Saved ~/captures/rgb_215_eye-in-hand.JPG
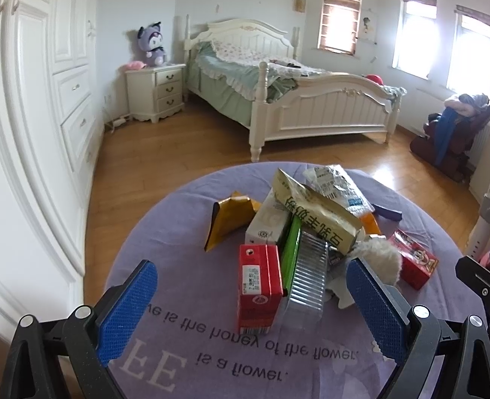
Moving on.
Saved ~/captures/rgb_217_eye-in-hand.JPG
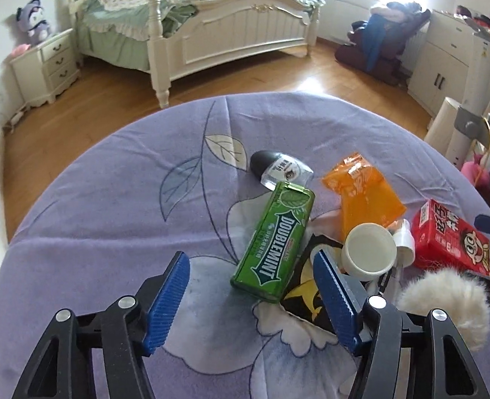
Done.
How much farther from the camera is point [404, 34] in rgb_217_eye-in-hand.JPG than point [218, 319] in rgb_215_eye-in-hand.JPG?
1269mm
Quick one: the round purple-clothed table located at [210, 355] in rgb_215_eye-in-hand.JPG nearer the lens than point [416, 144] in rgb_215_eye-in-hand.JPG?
yes
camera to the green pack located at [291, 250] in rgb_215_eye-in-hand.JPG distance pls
roughly 243mm
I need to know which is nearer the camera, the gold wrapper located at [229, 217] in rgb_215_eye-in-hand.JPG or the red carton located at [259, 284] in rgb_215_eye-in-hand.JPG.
the red carton
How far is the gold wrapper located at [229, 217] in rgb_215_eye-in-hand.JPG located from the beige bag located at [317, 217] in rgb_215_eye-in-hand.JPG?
roughly 110mm
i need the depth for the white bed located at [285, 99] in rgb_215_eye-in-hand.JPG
roughly 1463mm
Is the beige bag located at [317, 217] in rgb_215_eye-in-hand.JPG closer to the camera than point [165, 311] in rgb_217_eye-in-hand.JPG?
no
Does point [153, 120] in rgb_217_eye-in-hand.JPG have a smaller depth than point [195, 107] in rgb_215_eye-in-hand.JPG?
yes
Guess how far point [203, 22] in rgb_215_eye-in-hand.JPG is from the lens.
roughly 2462mm
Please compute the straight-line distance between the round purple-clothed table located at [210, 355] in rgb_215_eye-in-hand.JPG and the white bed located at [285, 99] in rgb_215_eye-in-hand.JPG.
roughly 1554mm
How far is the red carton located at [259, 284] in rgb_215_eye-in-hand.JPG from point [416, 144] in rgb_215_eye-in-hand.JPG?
roughly 2865mm
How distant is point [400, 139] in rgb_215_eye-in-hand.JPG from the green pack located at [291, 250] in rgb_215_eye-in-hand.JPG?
roughly 3136mm
